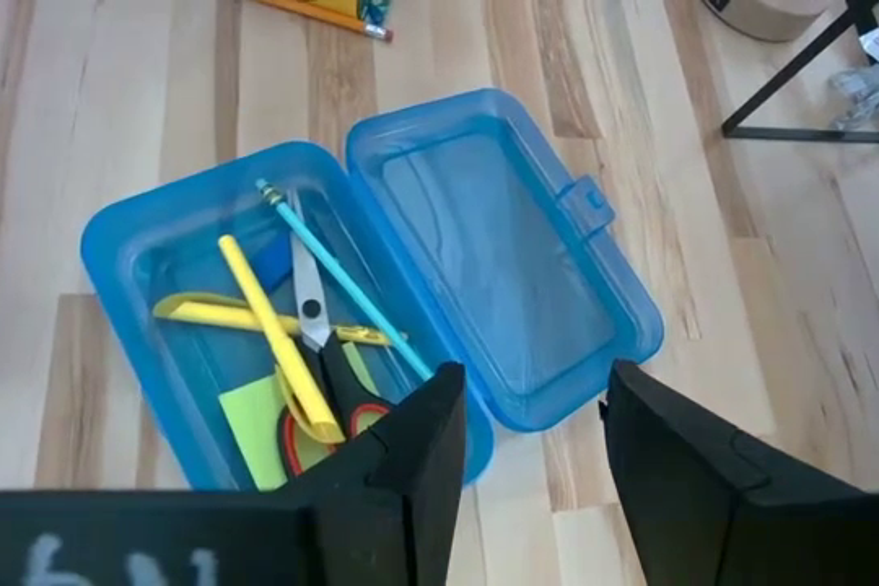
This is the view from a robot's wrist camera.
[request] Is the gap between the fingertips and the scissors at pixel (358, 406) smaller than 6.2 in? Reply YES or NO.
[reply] NO
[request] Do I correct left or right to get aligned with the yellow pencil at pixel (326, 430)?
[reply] Aligning the TCP with the yellow pencil at pixel (326, 430) requires a shift to the left.
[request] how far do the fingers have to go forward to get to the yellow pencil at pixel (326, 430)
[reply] Moving straight along its axis, the tool tip reaches the level of the yellow pencil at pixel (326, 430) after 13.2 cm.
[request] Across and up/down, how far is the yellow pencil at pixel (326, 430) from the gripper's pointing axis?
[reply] Aligning the claw with the yellow pencil at pixel (326, 430) in the gripper frame takes 9.1 cm left and 10.3 cm down.
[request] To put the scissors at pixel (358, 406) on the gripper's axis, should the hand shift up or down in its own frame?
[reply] In the gripper's frame, pointing straight at the scissors at pixel (358, 406) requires the gripper to move down.
